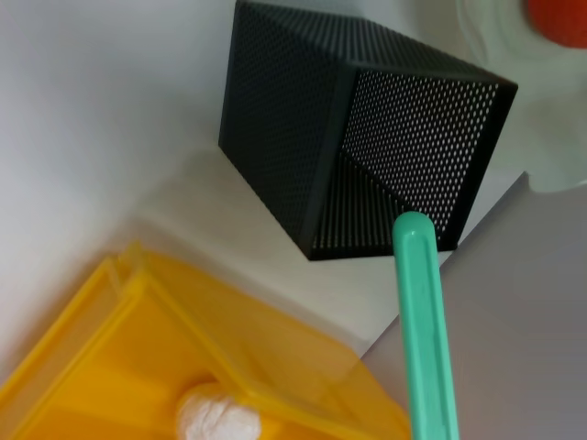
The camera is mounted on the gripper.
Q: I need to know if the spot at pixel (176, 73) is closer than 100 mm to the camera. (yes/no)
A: no
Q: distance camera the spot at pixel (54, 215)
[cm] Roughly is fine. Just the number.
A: 27
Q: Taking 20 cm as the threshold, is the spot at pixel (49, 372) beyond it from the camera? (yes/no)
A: yes
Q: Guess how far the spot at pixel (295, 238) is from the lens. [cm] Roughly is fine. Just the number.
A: 21
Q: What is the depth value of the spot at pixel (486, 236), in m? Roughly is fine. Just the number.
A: 0.40
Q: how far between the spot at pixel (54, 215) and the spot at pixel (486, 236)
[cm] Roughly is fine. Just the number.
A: 28
